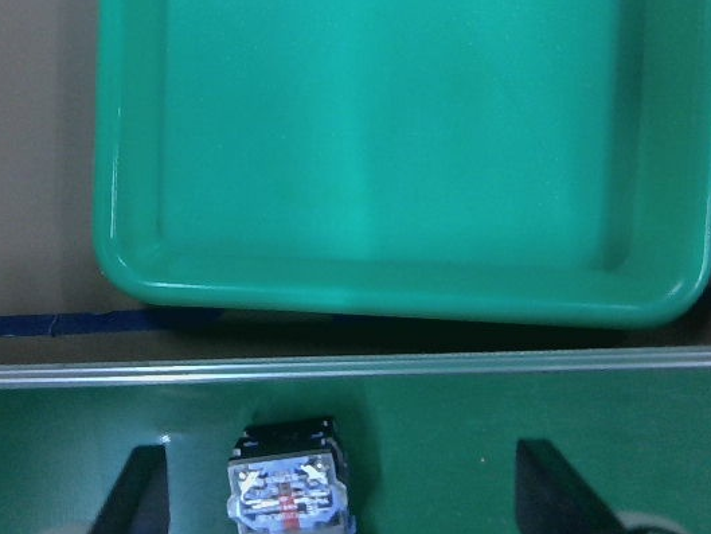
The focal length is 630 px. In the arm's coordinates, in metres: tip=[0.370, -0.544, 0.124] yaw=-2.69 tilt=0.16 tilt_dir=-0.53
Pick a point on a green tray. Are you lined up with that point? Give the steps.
Green tray: at (445, 115)
Going straight down, the gripper lands at: (341, 404)
Offset right in the picture ≈ 0.047 m
Offset up in the picture ≈ 0.111 m
Picture right, in the arm's axes = (cos(yaw), sin(yaw)) = (cos(-2.69), sin(-2.69)) = (-0.900, -0.436)
Picture up, in the arm's axes = (-sin(yaw), cos(yaw)) = (0.436, -0.900)
Move = offset right × picture right + offset up × picture up = 0.047 × (-0.900, -0.436) + 0.111 × (0.436, -0.900) = (0.006, -0.120) m
New position = tip + move = (0.370, -0.544) + (0.006, -0.120) = (0.376, -0.664) m
Length of the move = √(0.006² + (-0.120)²) = 0.120 m
Lined up (within 0.02 m)? 0.120 ≥ 0.02, so no
